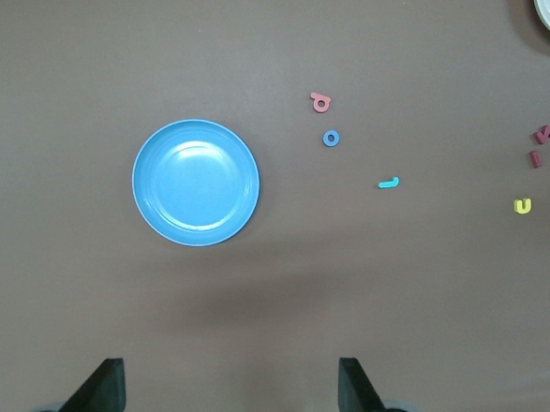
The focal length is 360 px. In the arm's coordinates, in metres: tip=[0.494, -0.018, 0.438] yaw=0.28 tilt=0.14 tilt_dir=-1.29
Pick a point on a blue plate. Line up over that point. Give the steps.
Blue plate: at (195, 175)
Spot straight below the gripper: (249, 207)
Error right in the image ≈ -0.084 m
Error up in the image ≈ 0.050 m
Image right, in the arm's axes = (cos(yaw), sin(yaw)) = (cos(0.28), sin(0.28)) = (0.961, 0.276)
Image up, in the arm's axes = (-sin(yaw), cos(yaw)) = (-0.276, 0.961)
Move = error right × image right + error up × image up = -0.084 × (0.961, 0.276) + 0.050 × (-0.276, 0.961) = (-0.095, 0.025) m
Goal = tip + move = (0.494, -0.018) + (-0.095, 0.025) = (0.399, 0.007) m
Length of the move = √((-0.095)² + 0.025²) = 0.098 m
Lined up before moving (within 0.02 m)? 0.098 ≥ 0.02, so no
